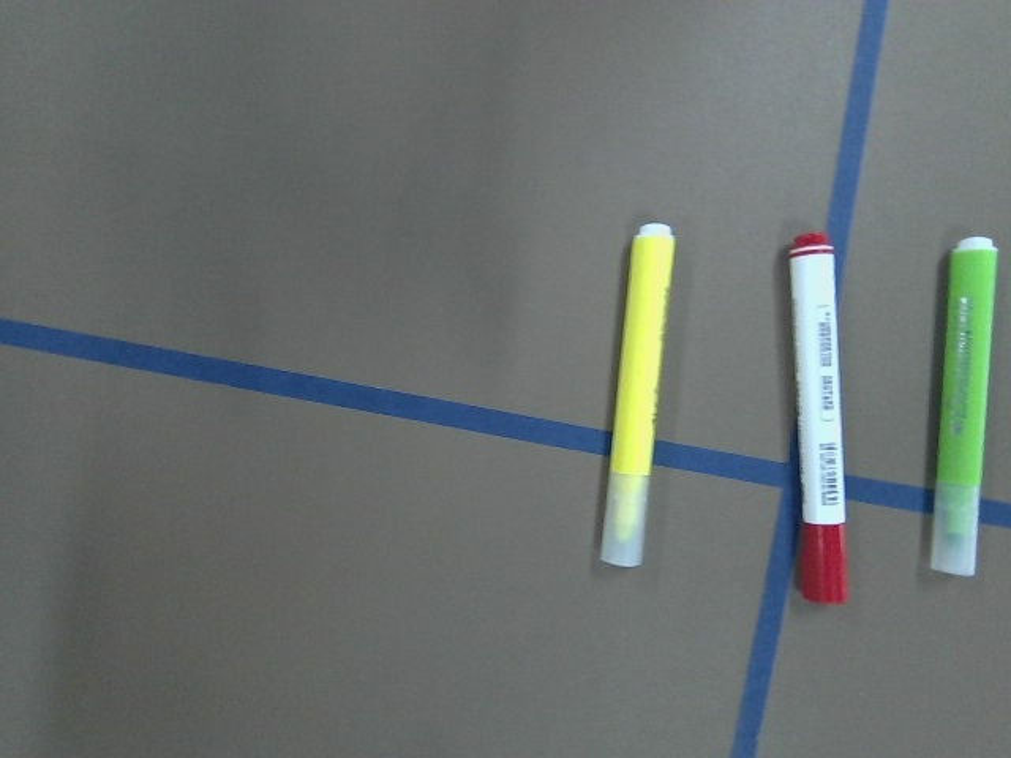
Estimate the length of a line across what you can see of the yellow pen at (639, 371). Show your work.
True size: about 13.4 cm
Edges: (620, 566), (655, 223)
Apparent size = sqrt((655 - 620)^2 + (566 - 223)^2) = 345 px
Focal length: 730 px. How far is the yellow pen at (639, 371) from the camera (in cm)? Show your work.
Distance = focal length * true size / apparent size = 730 * 13.4 / 345 = 28.4 cm
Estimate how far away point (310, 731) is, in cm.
29.0
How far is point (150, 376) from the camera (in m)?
0.29
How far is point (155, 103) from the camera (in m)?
0.29
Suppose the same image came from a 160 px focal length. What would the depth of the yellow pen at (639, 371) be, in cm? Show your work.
Distance = focal length * true size / apparent size = 160 * 13.4 / 345 = 6.2 cm
